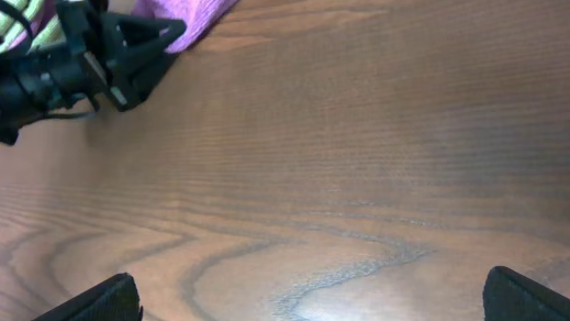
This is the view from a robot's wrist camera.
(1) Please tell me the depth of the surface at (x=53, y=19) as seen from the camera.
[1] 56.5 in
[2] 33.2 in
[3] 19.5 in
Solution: [3] 19.5 in
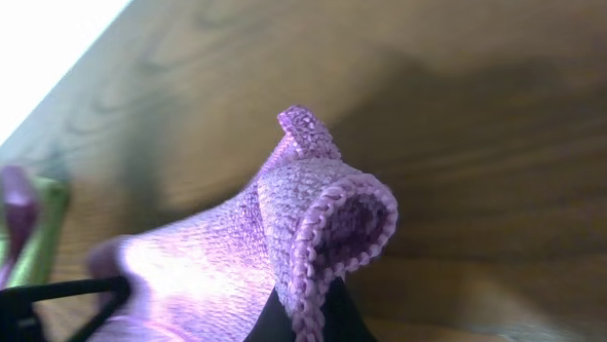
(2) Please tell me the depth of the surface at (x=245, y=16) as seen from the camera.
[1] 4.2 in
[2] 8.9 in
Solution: [2] 8.9 in
